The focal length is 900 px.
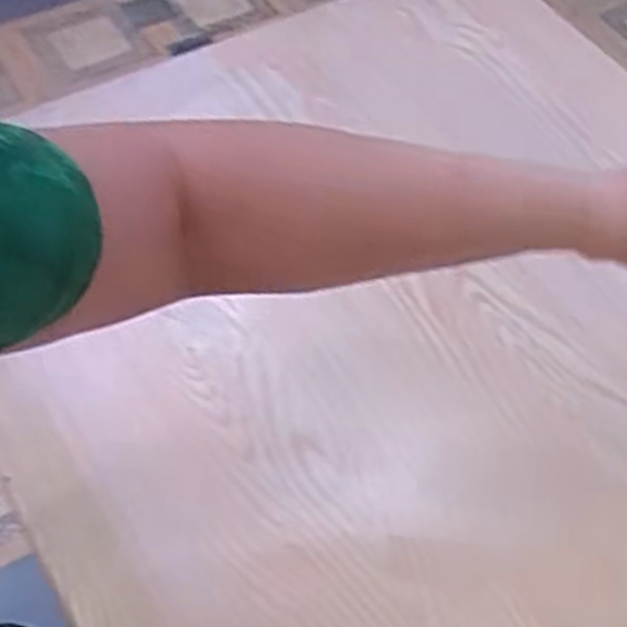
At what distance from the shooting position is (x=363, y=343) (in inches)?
28.37

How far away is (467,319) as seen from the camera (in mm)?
724

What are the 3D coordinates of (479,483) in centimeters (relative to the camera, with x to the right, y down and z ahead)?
(12.0, 12.3, 64.2)

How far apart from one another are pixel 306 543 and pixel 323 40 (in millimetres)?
538

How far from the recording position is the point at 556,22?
3.129 ft

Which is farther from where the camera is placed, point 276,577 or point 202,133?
point 276,577

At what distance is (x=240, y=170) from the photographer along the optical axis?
0.434 meters

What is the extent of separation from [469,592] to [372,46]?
58.4 cm

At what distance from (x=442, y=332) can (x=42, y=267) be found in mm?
433

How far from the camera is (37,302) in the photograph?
1.124 feet

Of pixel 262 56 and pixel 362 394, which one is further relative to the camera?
pixel 262 56

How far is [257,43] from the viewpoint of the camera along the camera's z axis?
924 mm

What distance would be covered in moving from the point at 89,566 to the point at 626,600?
0.355 m

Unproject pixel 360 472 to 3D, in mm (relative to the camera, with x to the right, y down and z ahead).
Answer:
(35, 115, 655)

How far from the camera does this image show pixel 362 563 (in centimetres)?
61.2

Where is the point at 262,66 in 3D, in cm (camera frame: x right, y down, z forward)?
(-4.9, -24.8, 92.7)

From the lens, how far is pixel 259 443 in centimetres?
67.0

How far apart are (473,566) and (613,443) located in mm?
145

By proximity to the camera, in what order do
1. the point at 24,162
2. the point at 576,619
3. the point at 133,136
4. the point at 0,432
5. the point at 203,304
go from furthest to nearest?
the point at 203,304 > the point at 0,432 > the point at 576,619 > the point at 133,136 > the point at 24,162

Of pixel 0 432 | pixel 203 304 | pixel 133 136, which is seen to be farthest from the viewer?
pixel 203 304

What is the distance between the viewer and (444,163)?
446 millimetres

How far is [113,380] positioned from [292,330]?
13.9cm
